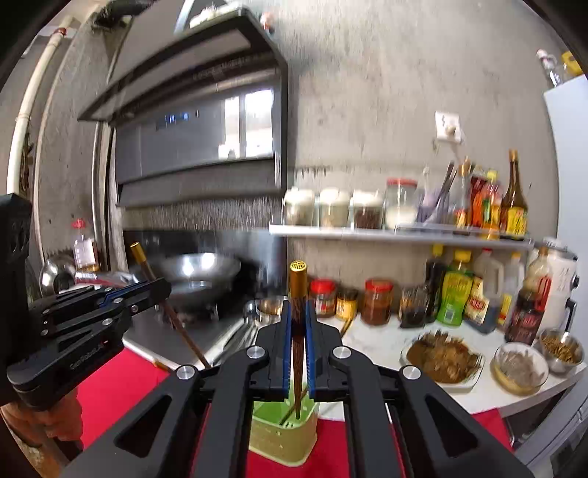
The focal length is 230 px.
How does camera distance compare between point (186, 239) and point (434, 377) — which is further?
point (186, 239)

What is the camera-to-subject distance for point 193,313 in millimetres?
609

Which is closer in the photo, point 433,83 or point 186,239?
point 433,83

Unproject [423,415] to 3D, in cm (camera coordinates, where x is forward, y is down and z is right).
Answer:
(4.2, 4.4, 3.4)

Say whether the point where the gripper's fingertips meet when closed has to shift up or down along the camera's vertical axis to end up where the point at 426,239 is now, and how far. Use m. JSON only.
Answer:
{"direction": "up", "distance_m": 0.065}

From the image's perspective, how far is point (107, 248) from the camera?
3.360ft

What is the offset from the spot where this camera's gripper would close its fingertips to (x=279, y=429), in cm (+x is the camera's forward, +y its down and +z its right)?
(7.0, 16.6, -2.1)

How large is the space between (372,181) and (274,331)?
2.039 ft

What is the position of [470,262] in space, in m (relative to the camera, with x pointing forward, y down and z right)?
(0.537, 0.033, 0.526)

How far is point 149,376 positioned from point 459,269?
2.833 feet

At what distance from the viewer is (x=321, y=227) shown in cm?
59.8

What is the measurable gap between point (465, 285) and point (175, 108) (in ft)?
3.809

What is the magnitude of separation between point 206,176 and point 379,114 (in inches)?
23.66

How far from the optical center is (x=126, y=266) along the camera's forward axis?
1012 mm

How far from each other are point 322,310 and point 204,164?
61.4 cm

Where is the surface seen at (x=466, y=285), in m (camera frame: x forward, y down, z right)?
(0.527, 0.100, 0.499)

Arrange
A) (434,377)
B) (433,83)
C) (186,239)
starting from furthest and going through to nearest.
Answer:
(186,239)
(433,83)
(434,377)

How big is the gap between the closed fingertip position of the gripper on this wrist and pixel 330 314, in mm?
581

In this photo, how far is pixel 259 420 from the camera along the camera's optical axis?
21.1 cm

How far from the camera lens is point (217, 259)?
76.3 centimetres

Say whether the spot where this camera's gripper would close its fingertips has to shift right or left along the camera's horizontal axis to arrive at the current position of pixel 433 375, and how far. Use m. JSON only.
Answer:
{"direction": "right", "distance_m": 0.287}

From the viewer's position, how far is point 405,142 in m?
0.559

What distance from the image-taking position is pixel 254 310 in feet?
2.237

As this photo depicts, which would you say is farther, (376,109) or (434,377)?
(376,109)

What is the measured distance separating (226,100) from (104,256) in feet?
3.754

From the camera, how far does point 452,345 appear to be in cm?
43.3

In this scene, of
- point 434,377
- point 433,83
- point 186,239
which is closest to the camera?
point 434,377
